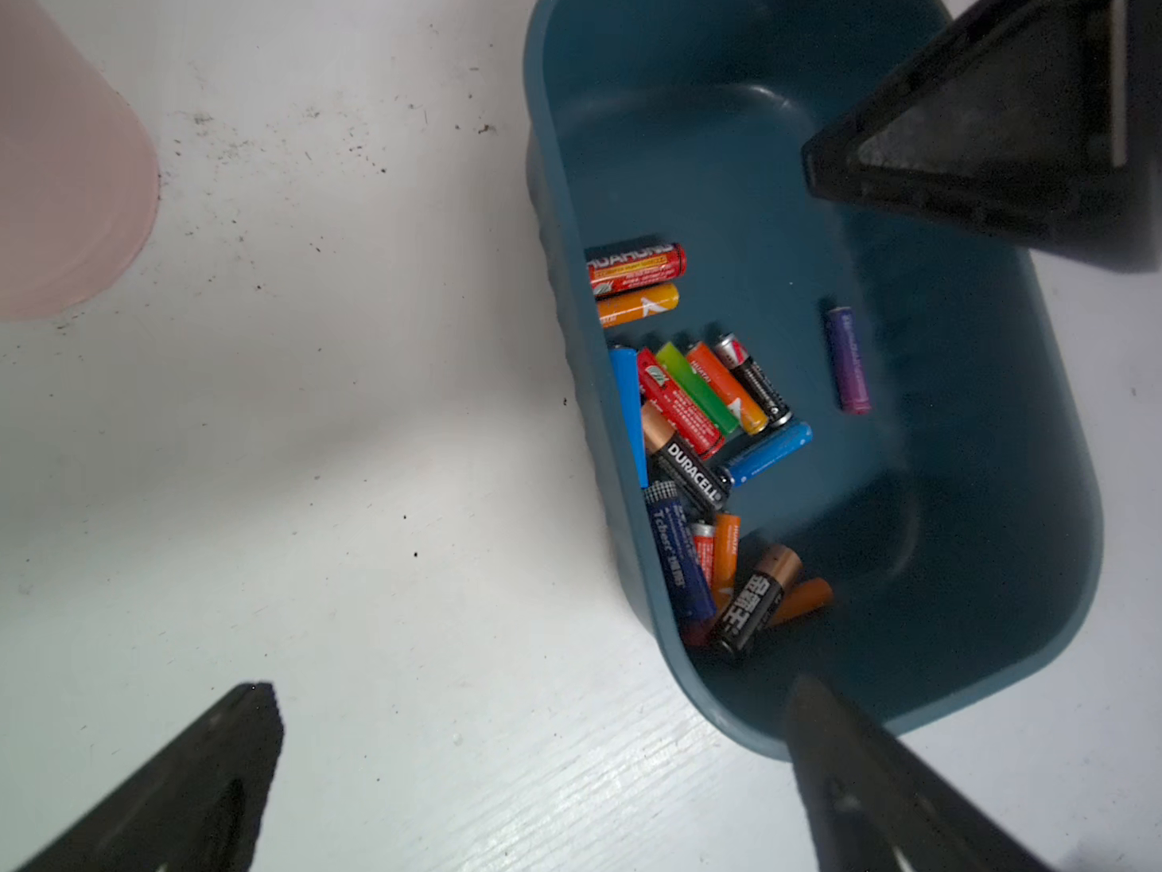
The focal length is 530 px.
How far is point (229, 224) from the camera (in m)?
0.199
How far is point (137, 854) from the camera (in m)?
0.064
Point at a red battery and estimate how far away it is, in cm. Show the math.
Position in the image: (658, 387)
Edge pixels: (638, 363), (715, 451)
Span in pixels = √((715 − 638)² + (451 − 363)²) = 117 px
Real span ≈ 4.6 cm
Distance = focal length × real span ÷ span in pixels = 530 × 4.6 ÷ 117 = 20.8 cm
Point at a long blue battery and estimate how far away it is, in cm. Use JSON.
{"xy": [689, 590], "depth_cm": 20.6}
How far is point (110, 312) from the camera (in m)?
0.188
